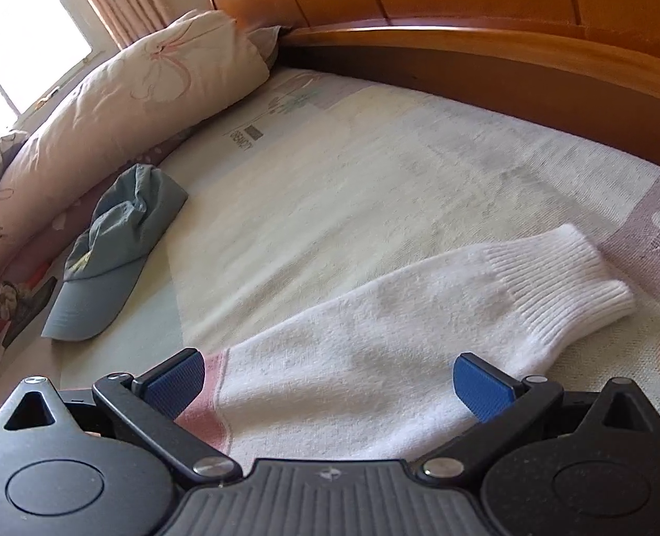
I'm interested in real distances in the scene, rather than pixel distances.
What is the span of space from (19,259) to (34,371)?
0.340 metres

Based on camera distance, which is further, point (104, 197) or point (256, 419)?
point (104, 197)

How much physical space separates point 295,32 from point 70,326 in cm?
56.6

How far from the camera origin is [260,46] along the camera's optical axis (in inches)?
23.71

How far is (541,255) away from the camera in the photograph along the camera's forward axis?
17.0 cm

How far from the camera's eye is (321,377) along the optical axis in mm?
182

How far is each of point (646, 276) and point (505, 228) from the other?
8.2 centimetres

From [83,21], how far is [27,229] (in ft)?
6.204

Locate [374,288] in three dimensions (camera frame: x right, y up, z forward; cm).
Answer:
(2.4, -1.1, 20.7)

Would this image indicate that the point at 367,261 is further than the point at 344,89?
No

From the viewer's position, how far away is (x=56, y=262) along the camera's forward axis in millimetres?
579

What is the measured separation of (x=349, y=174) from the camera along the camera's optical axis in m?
0.306

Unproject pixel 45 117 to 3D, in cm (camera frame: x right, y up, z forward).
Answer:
(-166.3, 87.1, 170.1)

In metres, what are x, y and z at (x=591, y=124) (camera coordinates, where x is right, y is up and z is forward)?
(0.171, 0.094, 0.200)

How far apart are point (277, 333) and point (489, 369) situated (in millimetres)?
134

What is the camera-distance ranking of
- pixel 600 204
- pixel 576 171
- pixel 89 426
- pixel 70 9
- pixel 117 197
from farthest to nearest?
pixel 70 9 > pixel 117 197 > pixel 576 171 > pixel 600 204 > pixel 89 426

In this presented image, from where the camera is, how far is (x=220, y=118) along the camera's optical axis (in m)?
0.634

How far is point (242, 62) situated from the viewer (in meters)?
0.552

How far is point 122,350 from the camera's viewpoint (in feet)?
0.964

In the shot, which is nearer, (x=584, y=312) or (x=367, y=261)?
(x=584, y=312)

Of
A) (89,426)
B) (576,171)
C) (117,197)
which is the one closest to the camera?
(89,426)

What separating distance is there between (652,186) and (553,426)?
0.570 feet

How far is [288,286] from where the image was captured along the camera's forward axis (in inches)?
9.71
